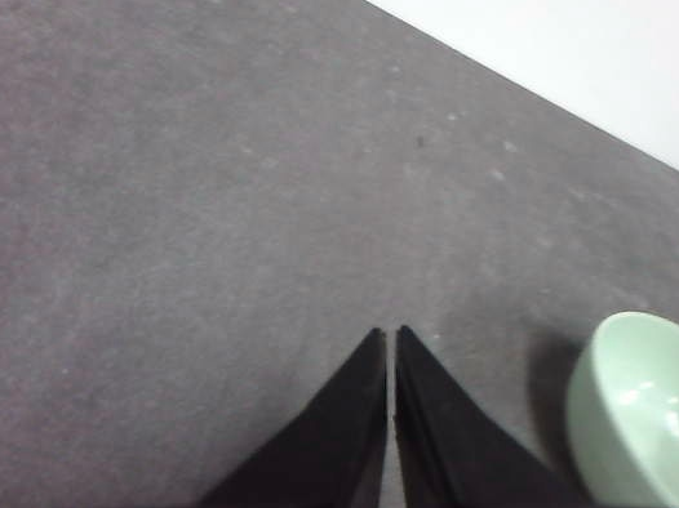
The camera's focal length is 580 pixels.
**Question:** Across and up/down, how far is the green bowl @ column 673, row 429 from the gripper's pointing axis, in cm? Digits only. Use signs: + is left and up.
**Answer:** [-15.6, -16.2]

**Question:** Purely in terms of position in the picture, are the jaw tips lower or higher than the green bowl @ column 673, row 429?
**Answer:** higher

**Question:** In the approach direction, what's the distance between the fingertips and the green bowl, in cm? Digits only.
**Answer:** 15.9

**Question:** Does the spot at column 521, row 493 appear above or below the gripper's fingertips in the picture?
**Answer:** below

